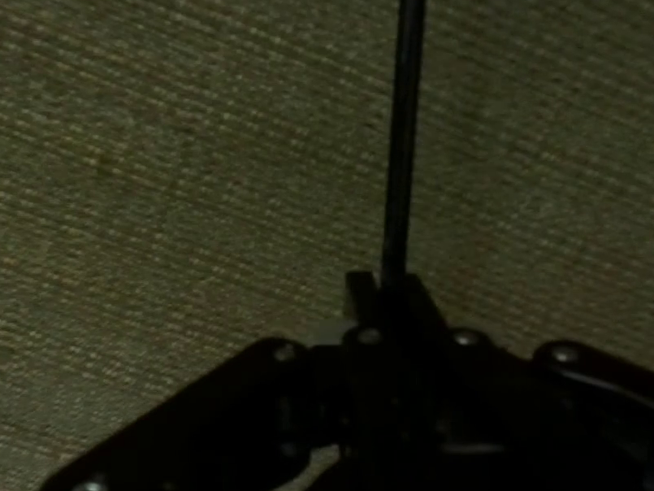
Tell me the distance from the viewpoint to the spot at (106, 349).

Estimated at 202 mm.

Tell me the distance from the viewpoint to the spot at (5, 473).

Estimated at 224 mm.

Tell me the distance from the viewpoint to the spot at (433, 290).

Estimated at 202 mm.

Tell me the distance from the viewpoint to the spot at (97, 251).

Estimated at 190 mm.

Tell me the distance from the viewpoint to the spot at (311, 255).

Estimated at 196 mm.

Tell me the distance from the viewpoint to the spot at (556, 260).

Estimated at 200 mm.

